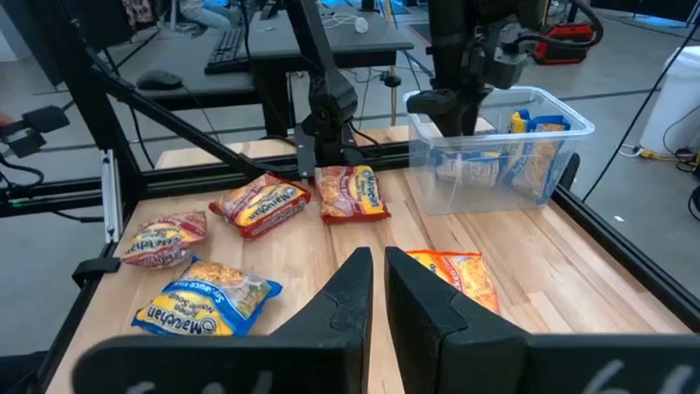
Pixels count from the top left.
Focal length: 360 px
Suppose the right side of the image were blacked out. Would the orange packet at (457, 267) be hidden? Yes
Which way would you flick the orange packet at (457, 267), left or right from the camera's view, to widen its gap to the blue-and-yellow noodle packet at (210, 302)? Right
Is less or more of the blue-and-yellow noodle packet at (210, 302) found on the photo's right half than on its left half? Less
